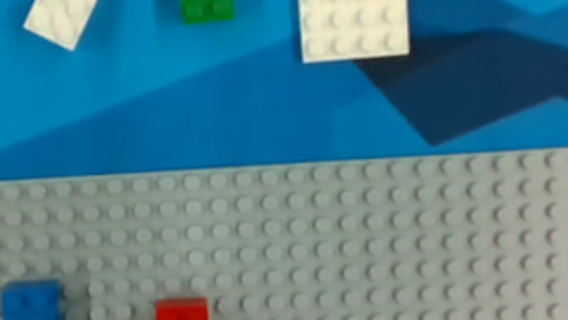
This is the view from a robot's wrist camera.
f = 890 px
Quick sanity check: the point at (424,30) more than 0.1 meters out from the camera?
Yes.
how far apart the point at (424,30) and the point at (205,275)
Use m.
~0.101 meters.
what depth is the point at (384,32) at
Use m.
~0.276 meters.
What's the camera depth reading for the point at (316,24)? Use m.
~0.273 meters.
